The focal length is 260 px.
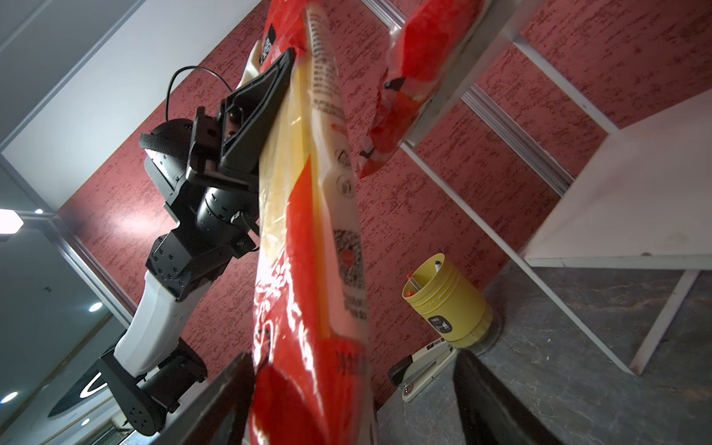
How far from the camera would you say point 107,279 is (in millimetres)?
672

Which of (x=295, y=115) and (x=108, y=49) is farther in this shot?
(x=108, y=49)

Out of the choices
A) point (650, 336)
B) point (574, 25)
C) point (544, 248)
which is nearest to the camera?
point (544, 248)

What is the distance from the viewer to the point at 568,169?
2.205ft

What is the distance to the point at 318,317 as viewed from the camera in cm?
8.7

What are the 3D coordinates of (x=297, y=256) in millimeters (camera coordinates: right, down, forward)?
(-22, 12, 99)

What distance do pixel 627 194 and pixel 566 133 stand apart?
480 mm

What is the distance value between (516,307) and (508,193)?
1.079 ft

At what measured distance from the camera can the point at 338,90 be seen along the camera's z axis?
0.143 m

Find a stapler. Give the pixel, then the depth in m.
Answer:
(425,369), 0.548 m

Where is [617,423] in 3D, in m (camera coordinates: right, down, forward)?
(0.257, 0.185, 0.266)

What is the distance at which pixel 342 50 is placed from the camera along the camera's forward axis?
0.717 m

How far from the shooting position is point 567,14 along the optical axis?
0.433 m

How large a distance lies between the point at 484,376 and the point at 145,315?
38.9 centimetres

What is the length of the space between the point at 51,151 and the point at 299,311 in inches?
41.39

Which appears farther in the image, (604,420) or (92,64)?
(92,64)

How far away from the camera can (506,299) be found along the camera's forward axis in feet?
1.760

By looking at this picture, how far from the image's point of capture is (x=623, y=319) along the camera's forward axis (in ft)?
1.088
